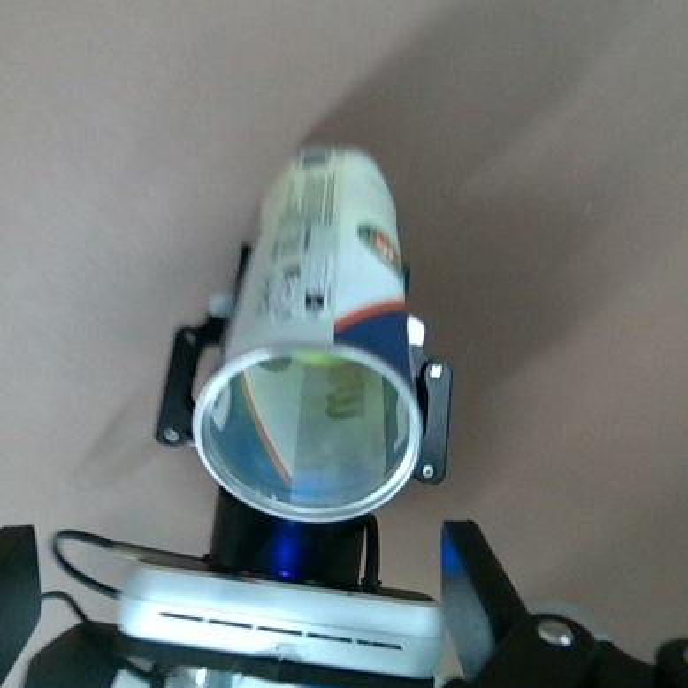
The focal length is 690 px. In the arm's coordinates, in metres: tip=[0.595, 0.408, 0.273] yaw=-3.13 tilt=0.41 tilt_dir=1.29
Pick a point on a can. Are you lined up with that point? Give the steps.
Can: at (328, 344)
Going straight down, the gripper lands at: (321, 161)
Gap right in the picture ≈ 0.016 m
Gap up in the picture ≈ 0.015 m (measured parallel to the ground, though from here the point appears below the landing spot)
Picture right, in the arm's axes = (cos(yaw), sin(yaw)) = (cos(-3.13), sin(-3.13)) = (-1.000, -0.012)
Picture up, in the arm's axes = (-sin(yaw), cos(yaw)) = (0.012, -1.000)
Move = gap right × picture right + gap up × picture up = 0.016 × (-1.000, -0.012) + 0.015 × (0.012, -1.000) = (-0.016, -0.015) m
Target = tip + move = (0.595, 0.408) + (-0.016, -0.015) = (0.579, 0.393) m
Length of the move = √((-0.016)² + (-0.015)²) = 0.022 m
Lined up (within 0.02 m)? 0.022 ≥ 0.02, so no
